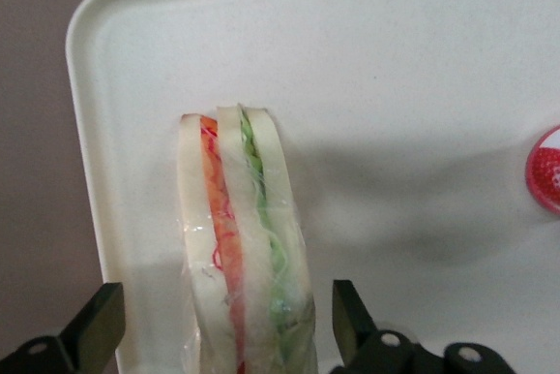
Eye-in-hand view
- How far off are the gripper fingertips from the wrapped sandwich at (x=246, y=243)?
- 1.0 inches
